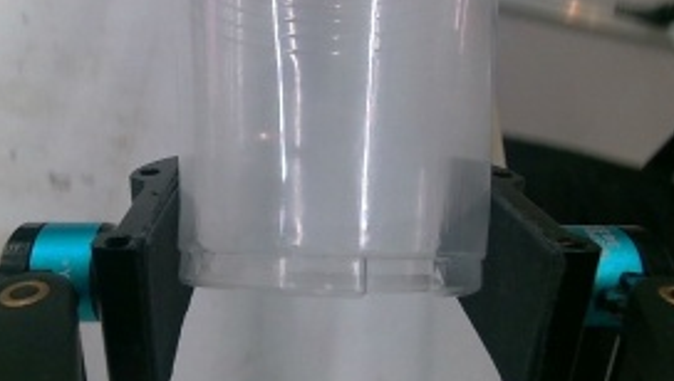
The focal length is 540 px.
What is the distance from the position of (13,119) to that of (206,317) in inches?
4.23

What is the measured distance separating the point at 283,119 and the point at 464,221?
0.034 metres

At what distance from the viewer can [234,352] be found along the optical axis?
0.168 m

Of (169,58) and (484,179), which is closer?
(484,179)

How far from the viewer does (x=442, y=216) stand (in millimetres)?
89

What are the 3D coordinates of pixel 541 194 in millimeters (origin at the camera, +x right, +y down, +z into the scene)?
(137, 3, 383)

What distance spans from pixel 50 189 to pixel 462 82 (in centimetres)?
15.3

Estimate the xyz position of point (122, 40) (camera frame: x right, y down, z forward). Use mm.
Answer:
(-92, -64, 221)

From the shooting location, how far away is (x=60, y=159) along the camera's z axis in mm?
187

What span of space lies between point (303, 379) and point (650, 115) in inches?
43.09

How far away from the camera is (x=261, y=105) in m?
0.084

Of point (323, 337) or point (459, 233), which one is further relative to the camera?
point (323, 337)

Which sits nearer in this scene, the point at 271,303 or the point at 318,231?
the point at 318,231

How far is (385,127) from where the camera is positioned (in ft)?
0.280

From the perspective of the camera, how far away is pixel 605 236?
88 millimetres

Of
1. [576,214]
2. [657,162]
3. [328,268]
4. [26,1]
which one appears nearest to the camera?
[328,268]

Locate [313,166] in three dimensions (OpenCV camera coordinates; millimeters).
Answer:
(-4, -4, 84)

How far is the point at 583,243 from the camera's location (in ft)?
0.266

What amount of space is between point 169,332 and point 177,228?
0.017m

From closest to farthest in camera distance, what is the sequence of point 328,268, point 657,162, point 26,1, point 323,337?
1. point 328,268
2. point 323,337
3. point 26,1
4. point 657,162

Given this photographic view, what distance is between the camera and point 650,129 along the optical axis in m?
1.052

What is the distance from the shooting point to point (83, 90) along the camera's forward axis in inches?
8.04

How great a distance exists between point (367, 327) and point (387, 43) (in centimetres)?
12.0
